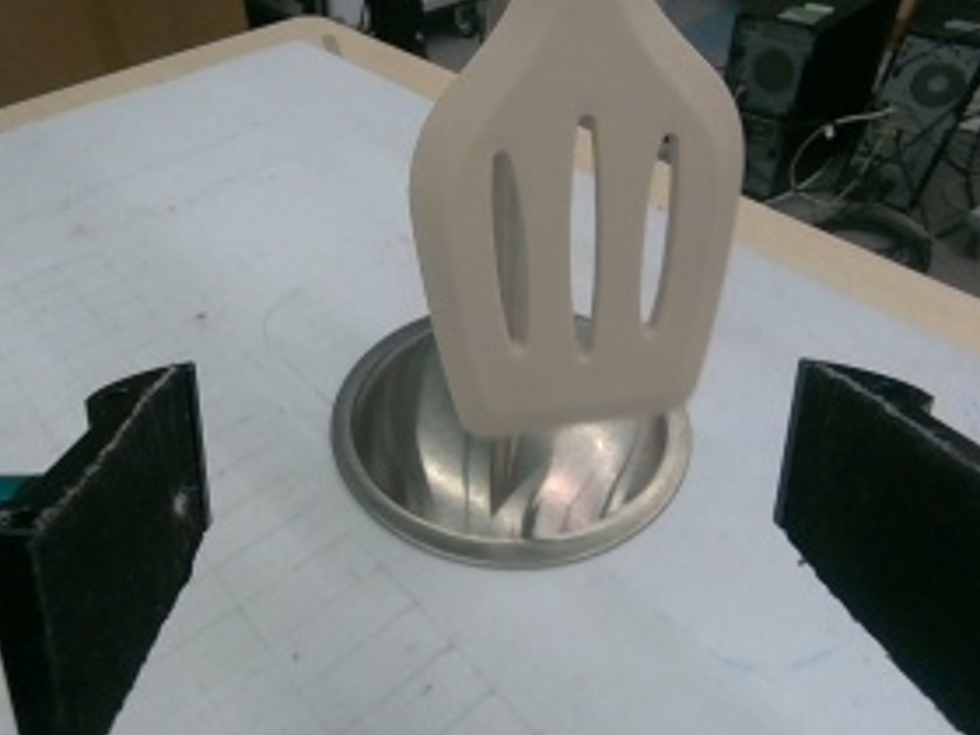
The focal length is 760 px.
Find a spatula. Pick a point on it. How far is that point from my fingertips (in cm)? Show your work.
Where the fingertips would meet: at (472, 421), depth ≈ 11.2 cm
Spatula: at (586, 61), depth ≈ 15.4 cm
Ahead = object depth - fingertip depth = 15.4 - 11.2 = 4.2 cm
Right of the fingertips ≈ 2.6 cm
Down from the fingertips ≈ -7.1 cm
Distance = √(ahead² + right² + down²) = √(4.2² + 2.6² + (-7.1)²) = 8.6 cm
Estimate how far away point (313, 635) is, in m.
0.25
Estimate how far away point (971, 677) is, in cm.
7.0
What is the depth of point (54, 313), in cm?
39.4
